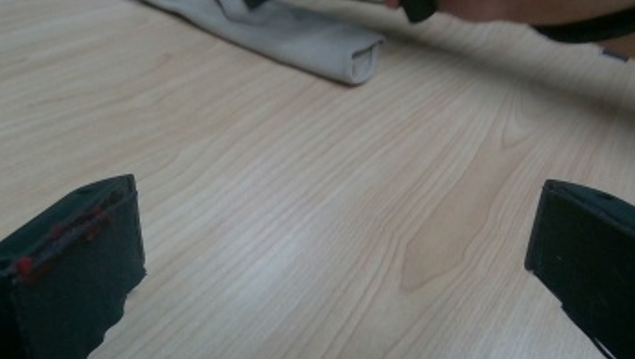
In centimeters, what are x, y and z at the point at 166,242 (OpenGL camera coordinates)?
(-6.4, -2.7, -16.4)

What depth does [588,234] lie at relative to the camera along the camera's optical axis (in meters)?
0.076

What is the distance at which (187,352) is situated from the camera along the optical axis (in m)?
0.132

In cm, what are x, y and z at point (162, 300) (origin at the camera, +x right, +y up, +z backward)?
(-5.9, -4.5, -14.5)

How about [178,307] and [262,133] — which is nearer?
[178,307]

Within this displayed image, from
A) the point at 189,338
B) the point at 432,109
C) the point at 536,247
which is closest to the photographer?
the point at 536,247

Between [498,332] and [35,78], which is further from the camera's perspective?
[35,78]

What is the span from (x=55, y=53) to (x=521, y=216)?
1.028 ft

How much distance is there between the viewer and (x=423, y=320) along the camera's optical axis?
152 millimetres

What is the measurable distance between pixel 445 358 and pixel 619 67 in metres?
0.329

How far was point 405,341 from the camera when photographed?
5.71 inches

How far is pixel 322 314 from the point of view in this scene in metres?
0.149

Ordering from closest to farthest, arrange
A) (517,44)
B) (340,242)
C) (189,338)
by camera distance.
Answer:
(189,338) → (340,242) → (517,44)

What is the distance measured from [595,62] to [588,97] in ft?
0.232

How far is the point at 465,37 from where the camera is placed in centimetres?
35.9

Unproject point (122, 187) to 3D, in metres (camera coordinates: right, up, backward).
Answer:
(-0.039, -0.002, -0.078)

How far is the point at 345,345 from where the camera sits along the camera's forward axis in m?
0.142

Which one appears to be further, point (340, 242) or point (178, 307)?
point (340, 242)

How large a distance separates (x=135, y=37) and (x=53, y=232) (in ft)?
0.923

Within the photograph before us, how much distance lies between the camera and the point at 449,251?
0.178 m

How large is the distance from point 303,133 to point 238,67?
0.085 meters

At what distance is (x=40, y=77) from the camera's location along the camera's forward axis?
0.798 ft

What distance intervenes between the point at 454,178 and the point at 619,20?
0.162 m
